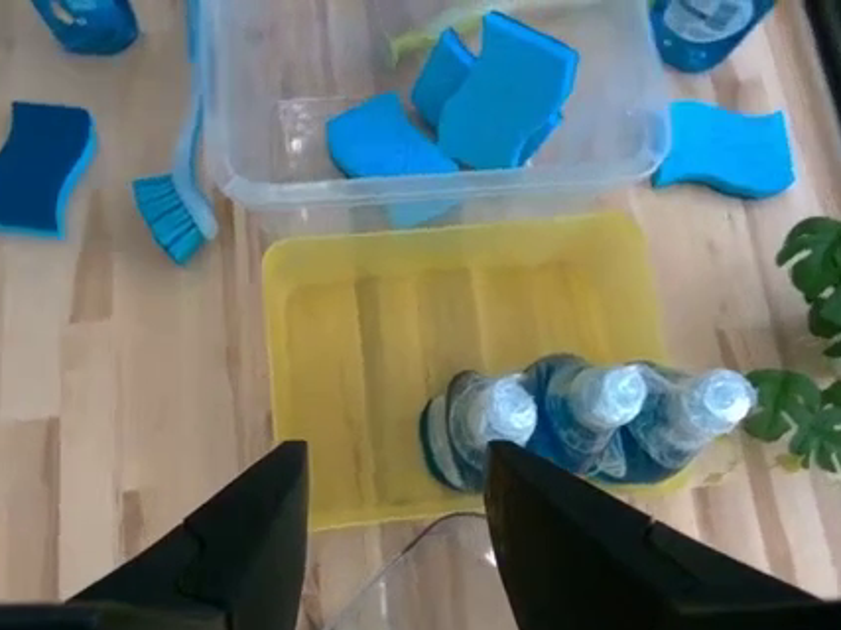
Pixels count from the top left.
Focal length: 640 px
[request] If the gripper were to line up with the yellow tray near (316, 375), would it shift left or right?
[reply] Left
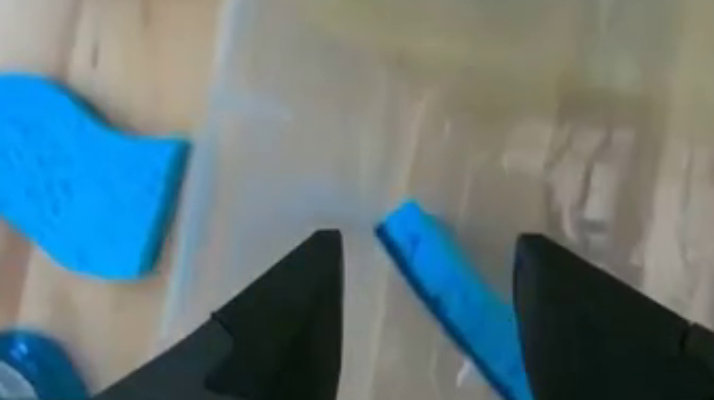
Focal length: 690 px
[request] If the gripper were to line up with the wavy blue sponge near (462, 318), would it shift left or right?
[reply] Right
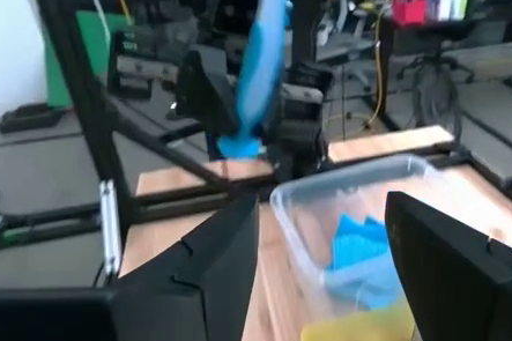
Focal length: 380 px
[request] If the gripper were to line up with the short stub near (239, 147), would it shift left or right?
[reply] Left
